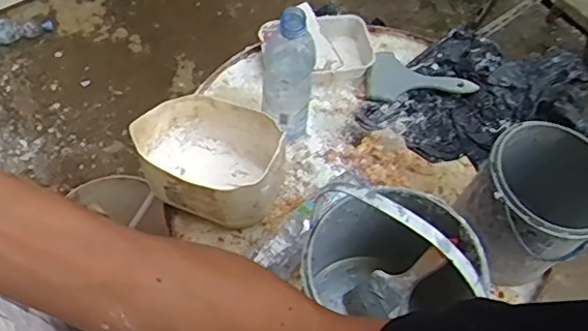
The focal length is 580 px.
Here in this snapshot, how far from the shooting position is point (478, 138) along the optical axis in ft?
3.014

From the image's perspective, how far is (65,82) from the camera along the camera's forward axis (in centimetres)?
214.2

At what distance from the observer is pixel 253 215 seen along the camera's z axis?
0.740 metres

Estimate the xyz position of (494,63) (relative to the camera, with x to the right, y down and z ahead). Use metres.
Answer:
(0.333, -0.169, 0.957)

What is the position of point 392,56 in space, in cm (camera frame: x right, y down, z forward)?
(16.9, -18.7, 98.7)

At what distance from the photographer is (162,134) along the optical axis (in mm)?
813

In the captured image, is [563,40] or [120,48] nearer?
[120,48]

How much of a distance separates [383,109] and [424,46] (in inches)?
7.12

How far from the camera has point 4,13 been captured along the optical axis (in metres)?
2.305

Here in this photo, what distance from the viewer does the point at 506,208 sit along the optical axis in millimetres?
658

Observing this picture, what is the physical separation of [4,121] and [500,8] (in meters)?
2.084

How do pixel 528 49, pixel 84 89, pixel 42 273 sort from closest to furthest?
pixel 42 273 < pixel 84 89 < pixel 528 49

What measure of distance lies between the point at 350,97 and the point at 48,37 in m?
1.751

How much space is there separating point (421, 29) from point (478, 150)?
1747 mm

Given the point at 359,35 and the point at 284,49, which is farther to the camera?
the point at 359,35

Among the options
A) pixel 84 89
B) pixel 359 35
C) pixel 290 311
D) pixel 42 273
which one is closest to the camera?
pixel 42 273

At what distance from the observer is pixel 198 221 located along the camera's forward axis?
0.797 metres

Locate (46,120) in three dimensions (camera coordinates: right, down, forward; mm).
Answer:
(-880, -160, 2047)

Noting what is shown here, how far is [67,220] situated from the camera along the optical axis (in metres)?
0.302

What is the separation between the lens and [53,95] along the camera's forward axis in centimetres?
210.7

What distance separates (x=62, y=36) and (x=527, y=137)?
2011mm

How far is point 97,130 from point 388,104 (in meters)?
1.396

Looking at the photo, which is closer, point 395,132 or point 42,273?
point 42,273
